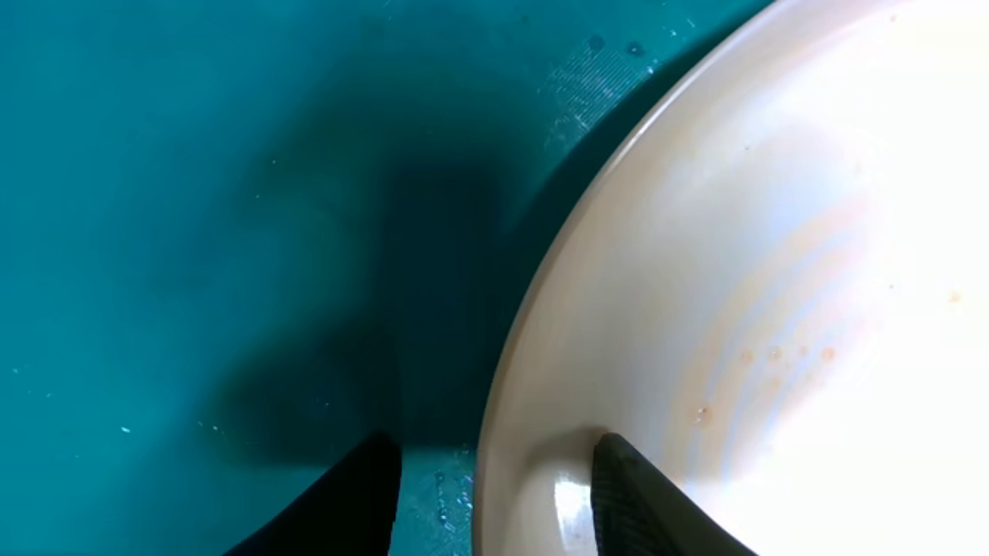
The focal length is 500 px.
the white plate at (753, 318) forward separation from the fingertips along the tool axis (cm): 1.1
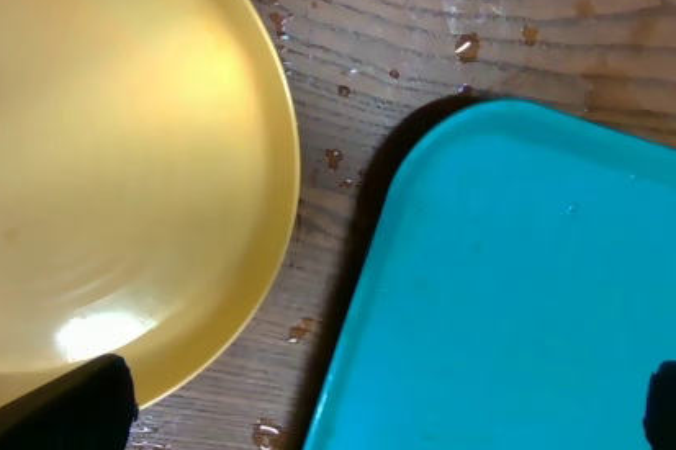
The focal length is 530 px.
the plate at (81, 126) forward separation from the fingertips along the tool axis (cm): 9.5
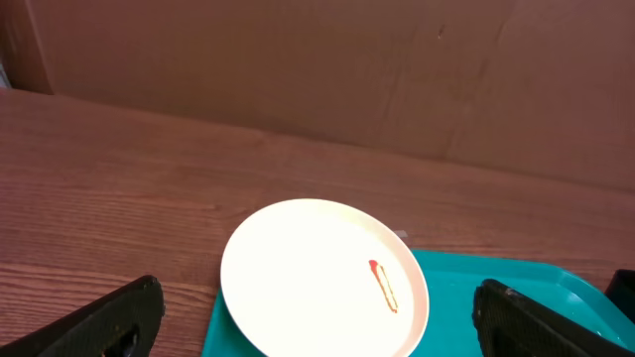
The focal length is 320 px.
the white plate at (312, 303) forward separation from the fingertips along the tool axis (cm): 13.4
